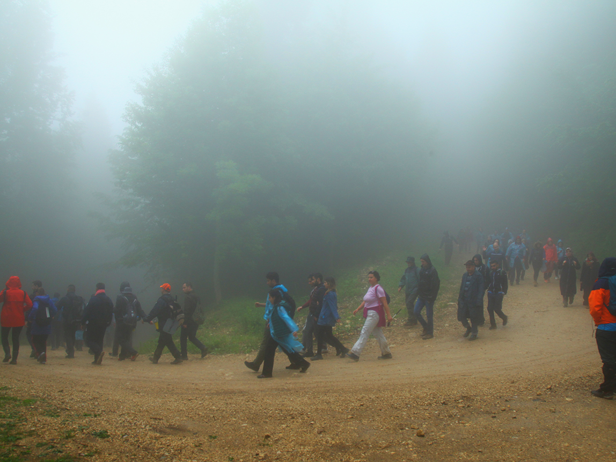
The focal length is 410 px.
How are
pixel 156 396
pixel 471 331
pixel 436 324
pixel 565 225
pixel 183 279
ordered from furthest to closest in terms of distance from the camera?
pixel 565 225 > pixel 183 279 > pixel 436 324 > pixel 471 331 > pixel 156 396

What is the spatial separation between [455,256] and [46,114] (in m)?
25.4

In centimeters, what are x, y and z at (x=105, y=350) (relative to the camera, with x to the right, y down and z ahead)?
(-654, 385, 1346)

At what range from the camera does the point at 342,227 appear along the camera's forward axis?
26160 millimetres

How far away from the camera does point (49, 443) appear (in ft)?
13.8

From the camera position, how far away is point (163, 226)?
19.9 metres

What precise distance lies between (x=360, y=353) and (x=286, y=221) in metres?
11.6

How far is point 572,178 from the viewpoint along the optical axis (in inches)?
847

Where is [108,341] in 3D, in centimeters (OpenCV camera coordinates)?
(-786, 436, 1645)

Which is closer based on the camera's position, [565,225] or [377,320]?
[377,320]

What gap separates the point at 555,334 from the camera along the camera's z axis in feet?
31.9

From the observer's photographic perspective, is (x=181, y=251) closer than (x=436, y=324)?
No

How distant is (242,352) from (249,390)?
13.7 feet

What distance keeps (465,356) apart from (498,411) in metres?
3.27

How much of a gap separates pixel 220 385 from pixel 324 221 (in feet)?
54.8

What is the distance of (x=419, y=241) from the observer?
30750mm

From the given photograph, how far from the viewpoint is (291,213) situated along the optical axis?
70.2 feet

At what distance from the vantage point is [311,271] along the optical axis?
23015 mm

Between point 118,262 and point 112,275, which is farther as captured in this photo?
point 112,275

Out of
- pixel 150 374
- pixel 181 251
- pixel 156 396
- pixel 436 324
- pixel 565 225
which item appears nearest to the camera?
pixel 156 396

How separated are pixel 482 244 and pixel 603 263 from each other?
20.9 m

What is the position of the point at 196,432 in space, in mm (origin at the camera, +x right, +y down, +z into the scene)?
(-1288, 2327, 4791)

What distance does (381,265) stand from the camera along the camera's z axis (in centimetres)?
2203
